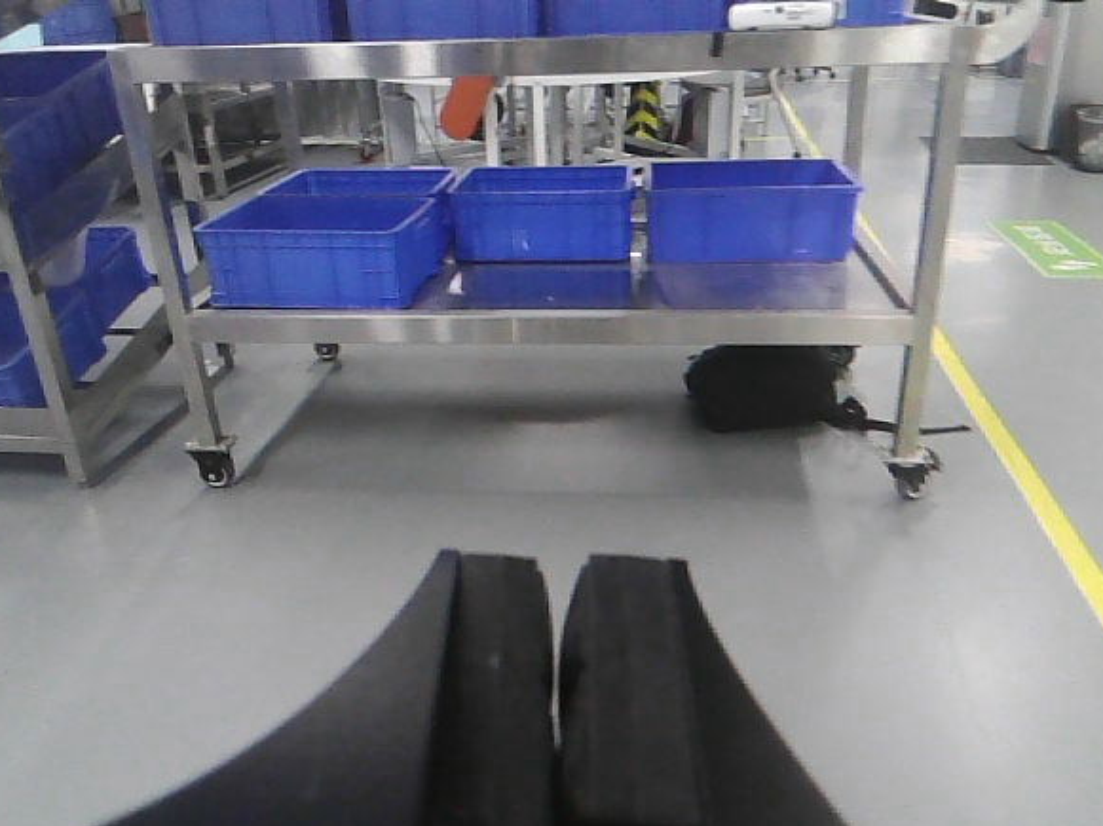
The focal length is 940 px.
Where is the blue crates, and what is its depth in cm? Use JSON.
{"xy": [317, 249], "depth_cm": 183.7}
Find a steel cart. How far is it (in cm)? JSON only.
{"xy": [519, 61], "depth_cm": 159.8}
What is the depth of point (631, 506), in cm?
187.3
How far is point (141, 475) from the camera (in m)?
2.053
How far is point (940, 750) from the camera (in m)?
1.291
